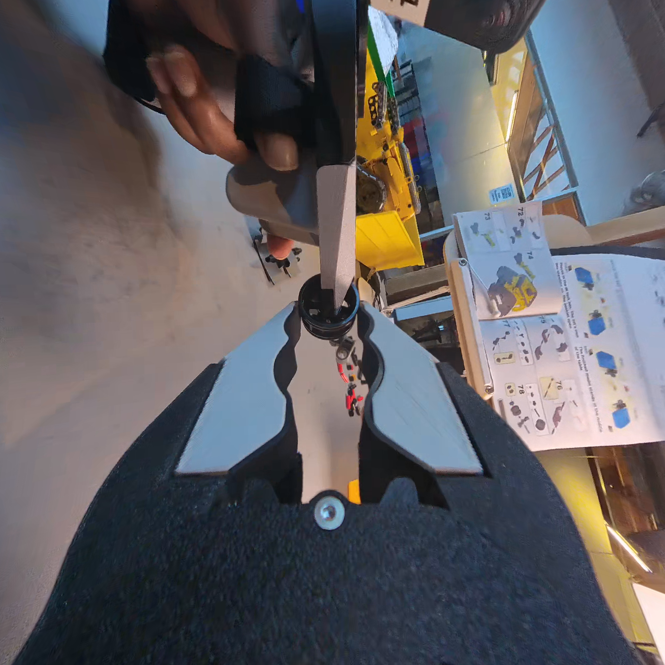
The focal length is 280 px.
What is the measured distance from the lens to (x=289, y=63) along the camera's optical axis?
115 millimetres

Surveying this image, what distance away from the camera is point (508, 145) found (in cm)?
427.2

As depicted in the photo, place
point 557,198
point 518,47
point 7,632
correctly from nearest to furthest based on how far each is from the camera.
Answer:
point 7,632
point 557,198
point 518,47

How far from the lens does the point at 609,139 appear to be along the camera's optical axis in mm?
3160

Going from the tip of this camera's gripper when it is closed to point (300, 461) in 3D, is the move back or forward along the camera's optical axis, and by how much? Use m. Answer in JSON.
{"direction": "forward", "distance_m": 0.083}

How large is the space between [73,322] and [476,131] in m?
5.25

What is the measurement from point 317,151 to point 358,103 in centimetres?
7.2

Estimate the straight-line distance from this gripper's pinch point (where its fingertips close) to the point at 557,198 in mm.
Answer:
4472

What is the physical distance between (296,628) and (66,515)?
115mm

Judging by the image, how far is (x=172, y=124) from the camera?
14.0 cm

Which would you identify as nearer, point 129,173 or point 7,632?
point 7,632

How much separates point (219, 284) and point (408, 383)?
6.04 inches

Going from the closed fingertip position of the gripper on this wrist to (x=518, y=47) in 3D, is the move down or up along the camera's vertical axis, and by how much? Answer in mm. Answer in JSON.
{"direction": "up", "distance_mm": 3917}

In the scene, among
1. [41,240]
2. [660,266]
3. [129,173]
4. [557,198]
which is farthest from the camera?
[557,198]

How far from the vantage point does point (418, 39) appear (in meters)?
4.46

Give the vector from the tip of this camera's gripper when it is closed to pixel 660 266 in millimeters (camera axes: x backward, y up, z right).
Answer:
(-322, 98, 557)

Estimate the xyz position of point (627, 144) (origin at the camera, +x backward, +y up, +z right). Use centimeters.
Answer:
(-307.1, 207.2, 324.3)

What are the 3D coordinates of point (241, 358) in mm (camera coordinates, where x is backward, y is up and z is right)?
(-95, -9, -31)

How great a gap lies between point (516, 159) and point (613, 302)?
5.15 metres

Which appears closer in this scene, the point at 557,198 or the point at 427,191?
the point at 557,198

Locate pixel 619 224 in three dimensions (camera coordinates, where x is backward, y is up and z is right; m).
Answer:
(-2.034, 0.787, 2.089)

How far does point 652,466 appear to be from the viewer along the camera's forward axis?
3046 millimetres

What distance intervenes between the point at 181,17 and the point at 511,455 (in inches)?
8.19

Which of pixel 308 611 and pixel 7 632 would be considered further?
pixel 7 632

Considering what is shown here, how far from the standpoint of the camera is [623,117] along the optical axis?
3124 mm

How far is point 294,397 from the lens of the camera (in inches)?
9.73

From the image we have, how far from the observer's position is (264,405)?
3.07 inches
